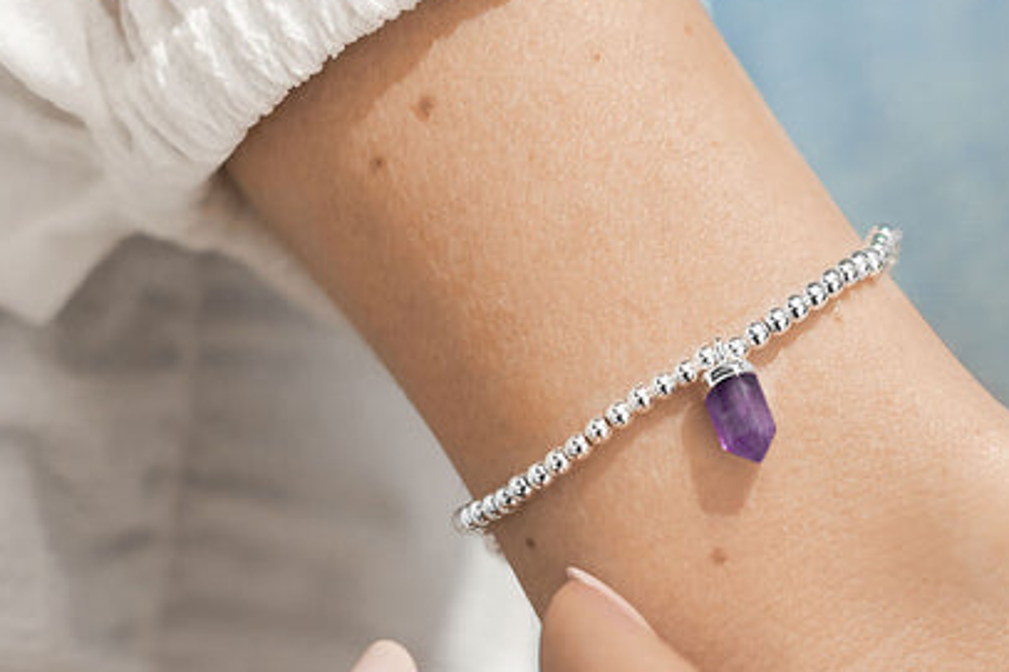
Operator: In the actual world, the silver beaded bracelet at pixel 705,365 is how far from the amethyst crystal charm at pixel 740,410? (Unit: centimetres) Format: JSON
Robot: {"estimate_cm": 0.6}
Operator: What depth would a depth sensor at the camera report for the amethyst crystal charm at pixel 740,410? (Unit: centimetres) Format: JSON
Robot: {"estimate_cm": 22.6}
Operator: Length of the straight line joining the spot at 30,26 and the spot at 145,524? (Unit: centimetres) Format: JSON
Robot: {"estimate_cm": 7.4}
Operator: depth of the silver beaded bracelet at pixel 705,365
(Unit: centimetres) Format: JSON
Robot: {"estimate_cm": 22.8}
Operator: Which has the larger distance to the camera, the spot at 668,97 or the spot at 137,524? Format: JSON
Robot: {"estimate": "spot at 137,524"}
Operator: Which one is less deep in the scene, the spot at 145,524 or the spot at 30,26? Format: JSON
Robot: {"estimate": "spot at 30,26"}
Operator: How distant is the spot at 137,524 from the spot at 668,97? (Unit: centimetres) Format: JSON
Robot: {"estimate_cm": 9.4}
